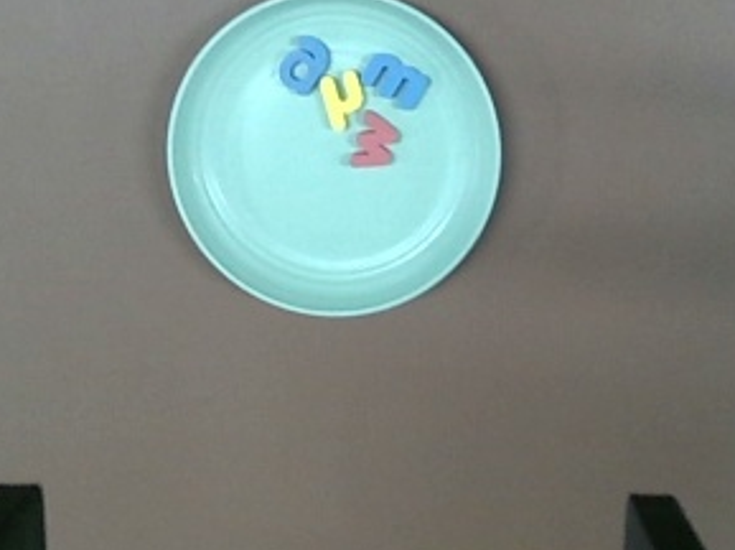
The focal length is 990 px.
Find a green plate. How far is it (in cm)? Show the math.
Position in the image: (293, 220)
Endpoints: (166, 152), (502, 152)
Apparent size = 502 - 166 = 336 px
Actual size: about 20.1 cm
Depth = focal length * actual size / apparent size = 990 * 20.1 / 336 = 59.2 cm
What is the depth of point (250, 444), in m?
0.650
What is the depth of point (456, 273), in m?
0.629
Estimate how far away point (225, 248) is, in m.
0.610
